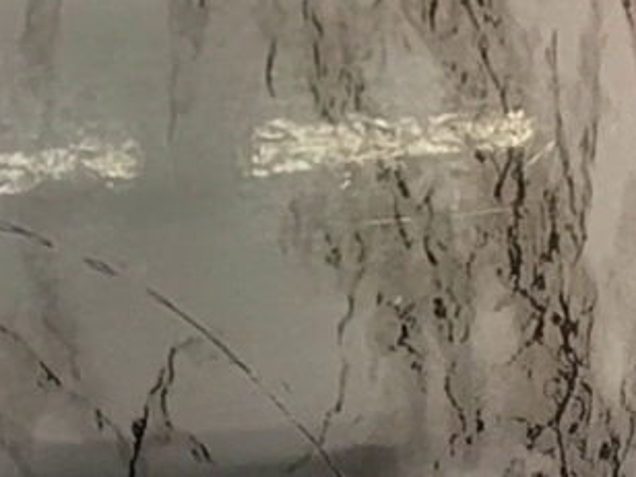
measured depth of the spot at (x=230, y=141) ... 10.0cm
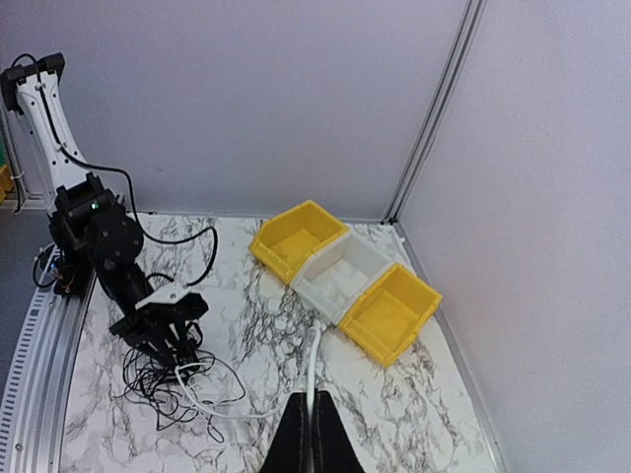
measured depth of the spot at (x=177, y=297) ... 37.7cm
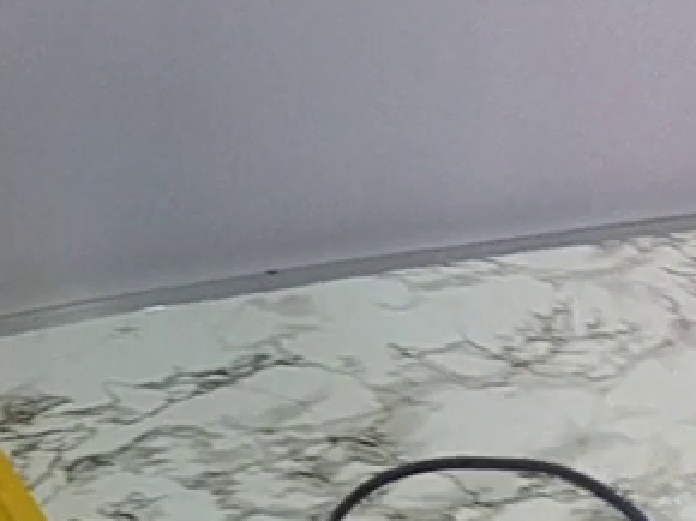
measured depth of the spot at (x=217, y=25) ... 45.0cm
